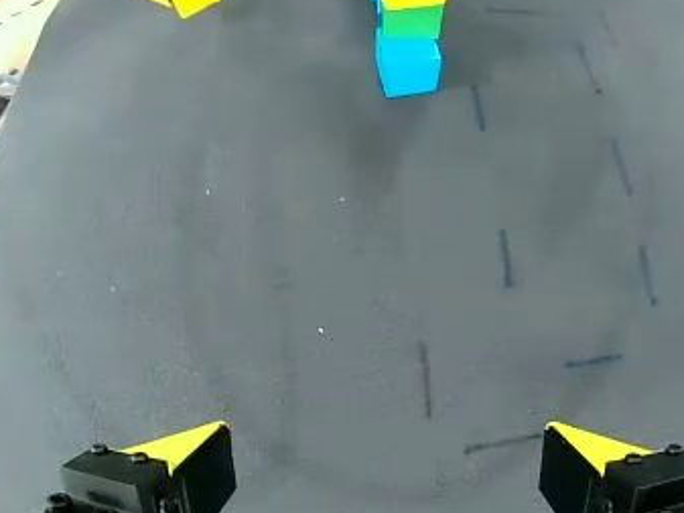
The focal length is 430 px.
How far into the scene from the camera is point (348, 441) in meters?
0.188

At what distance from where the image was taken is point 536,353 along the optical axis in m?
0.187

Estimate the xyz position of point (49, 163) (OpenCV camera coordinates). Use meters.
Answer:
(-0.219, -0.071, 0.260)

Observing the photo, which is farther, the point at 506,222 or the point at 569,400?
the point at 506,222

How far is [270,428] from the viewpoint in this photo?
194 millimetres

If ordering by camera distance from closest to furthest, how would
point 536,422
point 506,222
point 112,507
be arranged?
point 112,507 → point 536,422 → point 506,222

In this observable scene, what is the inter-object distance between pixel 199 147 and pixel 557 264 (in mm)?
209

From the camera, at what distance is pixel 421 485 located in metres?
0.178

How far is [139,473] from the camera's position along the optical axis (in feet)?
0.224

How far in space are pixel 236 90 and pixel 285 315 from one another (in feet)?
0.471

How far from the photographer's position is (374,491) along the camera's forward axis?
0.180 m

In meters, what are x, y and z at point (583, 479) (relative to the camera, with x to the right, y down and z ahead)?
(0.050, 0.048, 0.072)

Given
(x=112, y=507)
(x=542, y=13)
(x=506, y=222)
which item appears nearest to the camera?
(x=112, y=507)

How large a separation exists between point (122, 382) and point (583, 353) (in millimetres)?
244

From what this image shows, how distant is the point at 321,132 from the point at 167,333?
0.136 m

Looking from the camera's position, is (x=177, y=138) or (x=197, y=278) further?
(x=177, y=138)

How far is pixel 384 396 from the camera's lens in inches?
7.53

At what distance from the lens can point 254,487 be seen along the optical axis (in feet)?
0.614

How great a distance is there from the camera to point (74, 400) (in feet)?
0.693

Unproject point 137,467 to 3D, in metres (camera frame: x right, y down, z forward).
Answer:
(-0.042, 0.040, 0.071)

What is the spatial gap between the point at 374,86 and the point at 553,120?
0.347ft

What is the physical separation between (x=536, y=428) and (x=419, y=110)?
0.589 feet

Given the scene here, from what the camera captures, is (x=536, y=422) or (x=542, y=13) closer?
(x=536, y=422)
